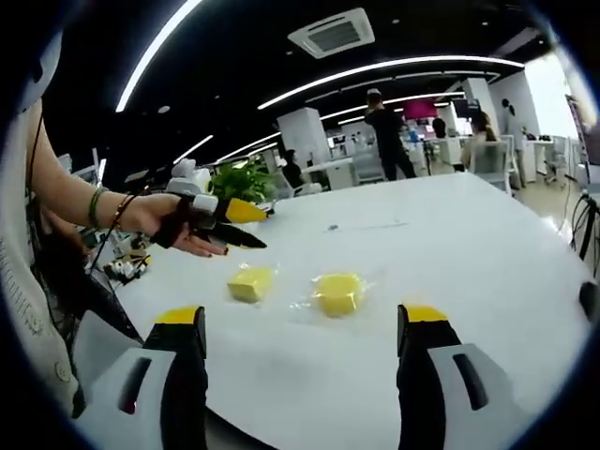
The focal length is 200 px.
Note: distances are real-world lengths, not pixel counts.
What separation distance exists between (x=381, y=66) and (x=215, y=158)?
5.300 metres

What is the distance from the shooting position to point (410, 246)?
411 millimetres

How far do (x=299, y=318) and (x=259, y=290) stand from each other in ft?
0.386

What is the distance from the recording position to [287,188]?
3.087 meters

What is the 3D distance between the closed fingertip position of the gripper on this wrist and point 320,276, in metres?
0.301

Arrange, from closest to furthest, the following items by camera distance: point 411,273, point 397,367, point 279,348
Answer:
point 397,367, point 279,348, point 411,273

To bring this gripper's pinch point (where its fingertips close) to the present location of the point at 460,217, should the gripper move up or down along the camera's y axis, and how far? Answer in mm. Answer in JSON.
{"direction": "up", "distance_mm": 69}

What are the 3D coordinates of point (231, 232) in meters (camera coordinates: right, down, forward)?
(-0.108, 0.016, 0.291)

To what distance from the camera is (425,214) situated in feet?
1.750

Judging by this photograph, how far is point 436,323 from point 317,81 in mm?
4356

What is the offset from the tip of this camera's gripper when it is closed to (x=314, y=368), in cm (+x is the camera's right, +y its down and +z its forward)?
(0.6, 13.9, 8.1)

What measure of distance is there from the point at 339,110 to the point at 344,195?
18.432ft

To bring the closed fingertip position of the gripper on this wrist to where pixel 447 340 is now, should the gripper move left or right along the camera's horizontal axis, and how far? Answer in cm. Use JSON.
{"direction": "right", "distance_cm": 5.3}

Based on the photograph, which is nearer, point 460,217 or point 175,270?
point 460,217

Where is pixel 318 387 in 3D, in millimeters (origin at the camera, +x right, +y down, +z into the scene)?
(20, 204, 179)

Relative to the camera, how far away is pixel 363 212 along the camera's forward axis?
713 mm

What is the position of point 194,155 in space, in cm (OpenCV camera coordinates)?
(-338.8, -211.0, 535.7)

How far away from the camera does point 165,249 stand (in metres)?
1.093

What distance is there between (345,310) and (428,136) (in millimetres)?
3556

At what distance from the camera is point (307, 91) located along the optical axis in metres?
4.318

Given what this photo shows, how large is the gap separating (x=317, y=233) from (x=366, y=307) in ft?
1.234

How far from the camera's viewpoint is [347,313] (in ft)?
0.959

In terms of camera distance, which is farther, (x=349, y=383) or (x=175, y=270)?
(x=175, y=270)

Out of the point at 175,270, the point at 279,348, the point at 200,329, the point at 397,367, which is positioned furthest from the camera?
the point at 175,270

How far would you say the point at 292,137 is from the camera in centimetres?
523.3

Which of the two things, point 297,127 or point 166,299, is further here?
point 297,127

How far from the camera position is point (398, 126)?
7.380 feet
